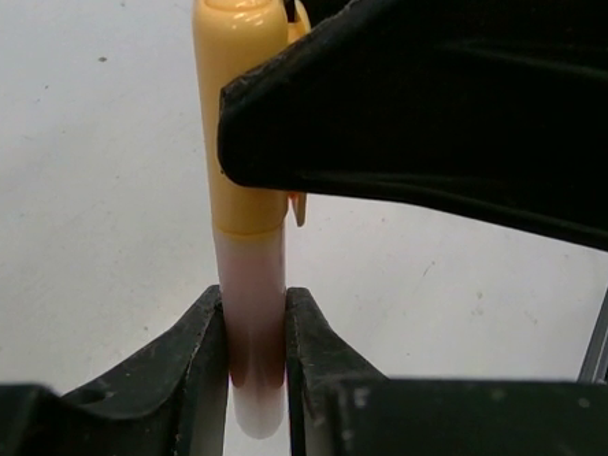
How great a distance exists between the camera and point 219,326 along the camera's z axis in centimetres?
11.7

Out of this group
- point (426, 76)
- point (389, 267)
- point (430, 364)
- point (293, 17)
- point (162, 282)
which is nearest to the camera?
point (426, 76)

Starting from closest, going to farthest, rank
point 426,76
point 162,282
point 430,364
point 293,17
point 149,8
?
1. point 426,76
2. point 293,17
3. point 162,282
4. point 430,364
5. point 149,8

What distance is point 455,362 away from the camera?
0.424 meters

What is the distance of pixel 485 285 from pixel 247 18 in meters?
0.434

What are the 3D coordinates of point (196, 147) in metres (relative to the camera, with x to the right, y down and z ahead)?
(-0.088, -0.066, 0.437)

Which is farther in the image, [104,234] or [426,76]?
[104,234]

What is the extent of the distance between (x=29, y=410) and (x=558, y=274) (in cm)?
54.6

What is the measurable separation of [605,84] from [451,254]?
41.6 cm

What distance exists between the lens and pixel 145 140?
42.2 cm

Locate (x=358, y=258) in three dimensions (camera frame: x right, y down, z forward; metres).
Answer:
(0.044, 0.025, 0.440)

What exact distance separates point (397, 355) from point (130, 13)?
0.379 m

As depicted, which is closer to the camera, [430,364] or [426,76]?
[426,76]

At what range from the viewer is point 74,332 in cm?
33.3

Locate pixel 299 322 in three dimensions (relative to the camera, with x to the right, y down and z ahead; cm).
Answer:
(-0.1, 2.0, 11.2)

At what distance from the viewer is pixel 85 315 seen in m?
0.340

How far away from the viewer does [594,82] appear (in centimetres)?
7.4

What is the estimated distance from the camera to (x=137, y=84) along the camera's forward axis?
17.60 inches

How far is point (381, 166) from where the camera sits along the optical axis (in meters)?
0.086

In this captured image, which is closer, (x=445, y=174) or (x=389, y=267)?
(x=445, y=174)

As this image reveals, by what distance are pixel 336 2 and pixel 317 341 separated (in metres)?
0.062

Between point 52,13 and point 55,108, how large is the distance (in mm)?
106

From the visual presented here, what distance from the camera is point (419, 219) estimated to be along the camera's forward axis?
0.485 metres
